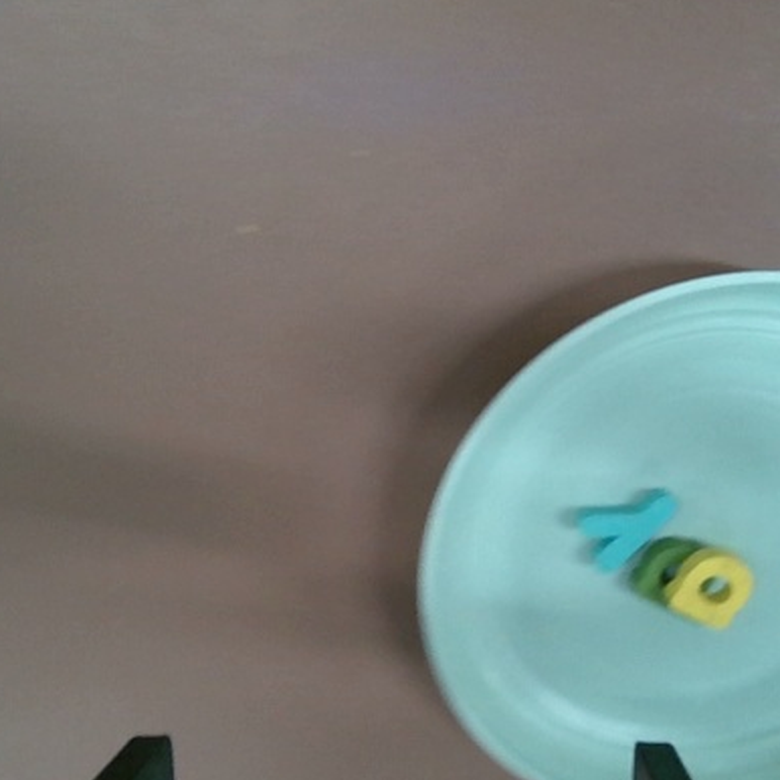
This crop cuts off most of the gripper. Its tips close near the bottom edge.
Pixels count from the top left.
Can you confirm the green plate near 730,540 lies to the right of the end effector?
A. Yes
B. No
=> A
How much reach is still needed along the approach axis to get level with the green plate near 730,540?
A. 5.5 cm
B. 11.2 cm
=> B
